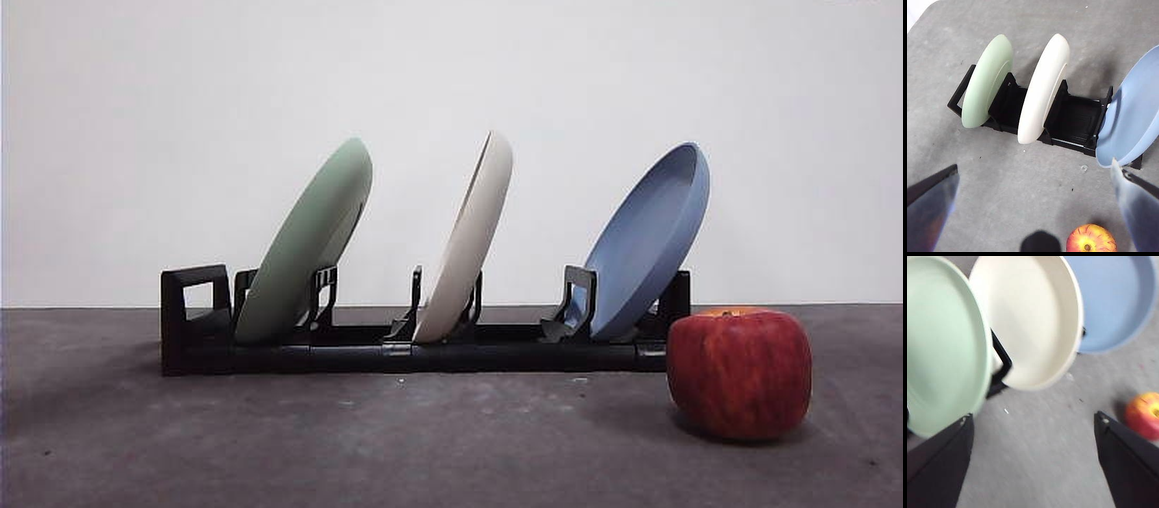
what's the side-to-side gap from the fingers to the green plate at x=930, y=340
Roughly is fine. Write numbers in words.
left one hundred twenty-five millimetres

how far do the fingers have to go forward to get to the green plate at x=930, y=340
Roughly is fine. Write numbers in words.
two hundred thirty-two millimetres

